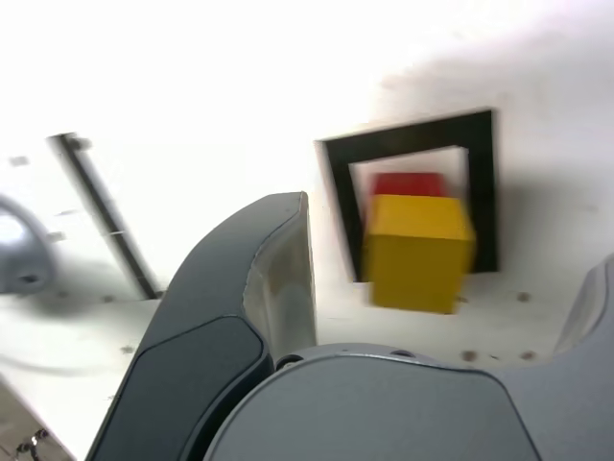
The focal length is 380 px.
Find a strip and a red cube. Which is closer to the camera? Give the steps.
Strip: at (103, 215), depth: about 29.2 cm
Red cube: at (408, 183), depth: about 20.9 cm
Comparison: 20.9 < 29.2
Closer to the camera: red cube
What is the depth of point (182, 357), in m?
0.068
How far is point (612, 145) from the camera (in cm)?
19.1
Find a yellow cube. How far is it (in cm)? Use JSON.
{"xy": [418, 253], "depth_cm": 15.7}
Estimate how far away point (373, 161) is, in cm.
22.3
